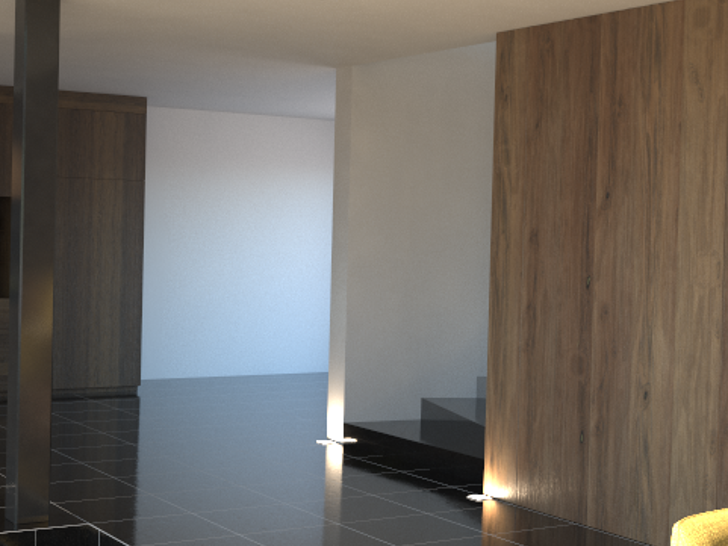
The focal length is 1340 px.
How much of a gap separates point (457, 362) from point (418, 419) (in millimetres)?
510

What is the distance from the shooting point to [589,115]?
7.04 metres

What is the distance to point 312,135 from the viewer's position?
14.2 m

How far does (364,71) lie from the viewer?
9.55 meters

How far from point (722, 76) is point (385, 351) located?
407cm

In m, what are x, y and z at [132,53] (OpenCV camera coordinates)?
(-1.58, -1.50, 9.20)

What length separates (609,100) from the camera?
6.91m

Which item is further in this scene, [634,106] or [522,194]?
[522,194]

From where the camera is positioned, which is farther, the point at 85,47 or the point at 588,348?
the point at 85,47

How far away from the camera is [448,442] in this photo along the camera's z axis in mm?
8788

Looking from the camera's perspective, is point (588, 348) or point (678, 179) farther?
point (588, 348)

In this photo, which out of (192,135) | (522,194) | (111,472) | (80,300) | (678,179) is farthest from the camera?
(192,135)

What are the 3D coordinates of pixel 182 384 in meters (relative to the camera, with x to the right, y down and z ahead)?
(-1.74, 1.07, 12.95)

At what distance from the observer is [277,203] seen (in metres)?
14.0

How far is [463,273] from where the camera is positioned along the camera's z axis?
9.84 metres

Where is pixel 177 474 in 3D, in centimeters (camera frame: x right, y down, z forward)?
(-114, 124, 830)

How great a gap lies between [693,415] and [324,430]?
14.1 feet

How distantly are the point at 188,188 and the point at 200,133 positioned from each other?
1.85ft

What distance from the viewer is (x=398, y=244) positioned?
971cm

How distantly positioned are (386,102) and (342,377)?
6.56 feet

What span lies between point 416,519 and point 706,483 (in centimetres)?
159

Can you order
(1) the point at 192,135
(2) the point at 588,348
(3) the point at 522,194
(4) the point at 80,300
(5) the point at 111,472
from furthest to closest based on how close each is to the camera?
(1) the point at 192,135, (4) the point at 80,300, (5) the point at 111,472, (3) the point at 522,194, (2) the point at 588,348

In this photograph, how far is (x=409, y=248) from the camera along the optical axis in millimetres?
9743
